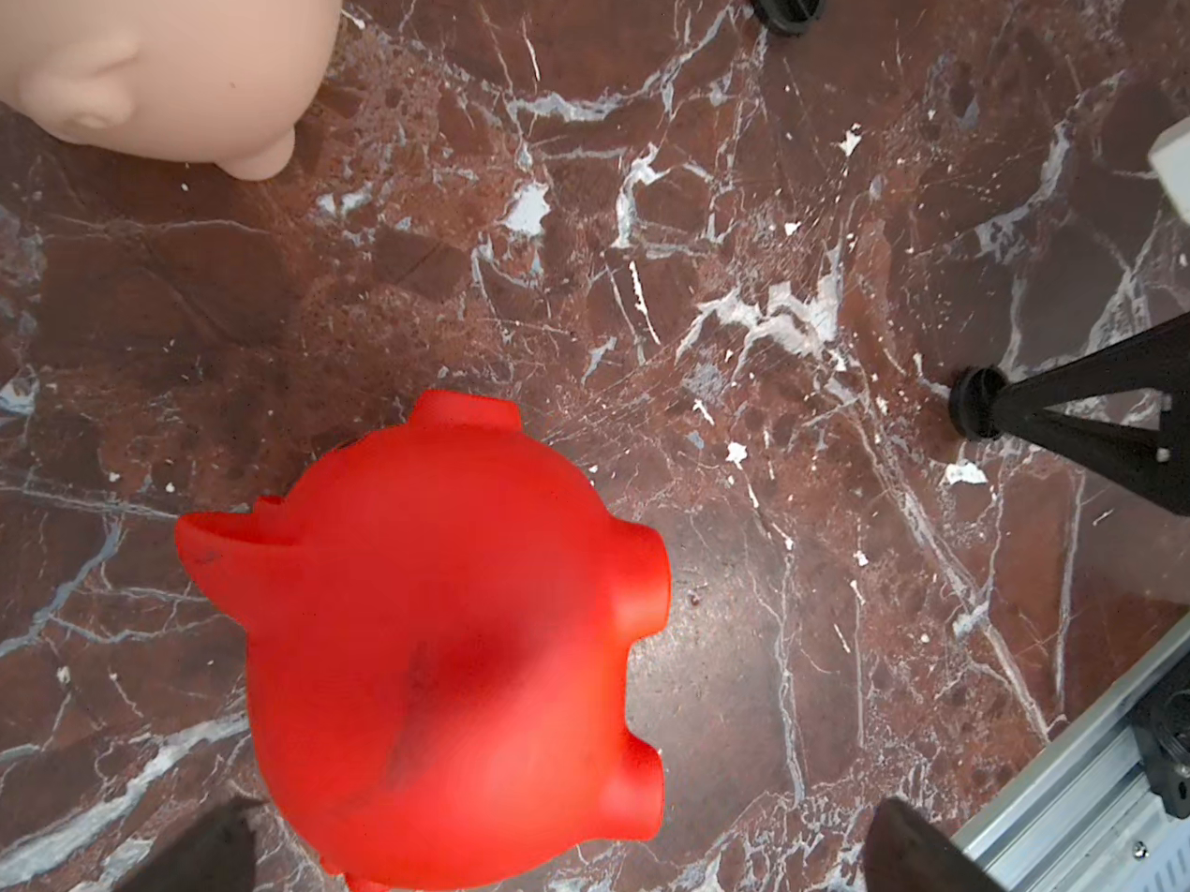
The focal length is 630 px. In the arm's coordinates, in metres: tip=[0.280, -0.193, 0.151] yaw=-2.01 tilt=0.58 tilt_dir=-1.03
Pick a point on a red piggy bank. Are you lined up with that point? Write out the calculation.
Red piggy bank: at (448, 641)
Spot straight below the gripper: (495, 744)
Offset right in the image ~ -0.008 m
Offset up in the image ~ 0.020 m
Image right, in the arm's axes = (cos(yaw), sin(yaw)) = (cos(-2.01), sin(-2.01)) = (-0.425, -0.905)
Image up, in the arm's axes = (-sin(yaw), cos(yaw)) = (0.905, -0.425)
Move = offset right * image right + offset up * image up = -0.008 * (-0.425, -0.905) + 0.020 * (0.905, -0.425) = (0.022, -0.001) m
New position = tip + move = (0.280, -0.193) + (0.022, -0.001) = (0.302, -0.194) m
Distance to move = sqrt(0.022**2 + (-0.001)**2) = 0.022 m
Lined up (within 0.02 m)? 0.022 >= 0.02, so no
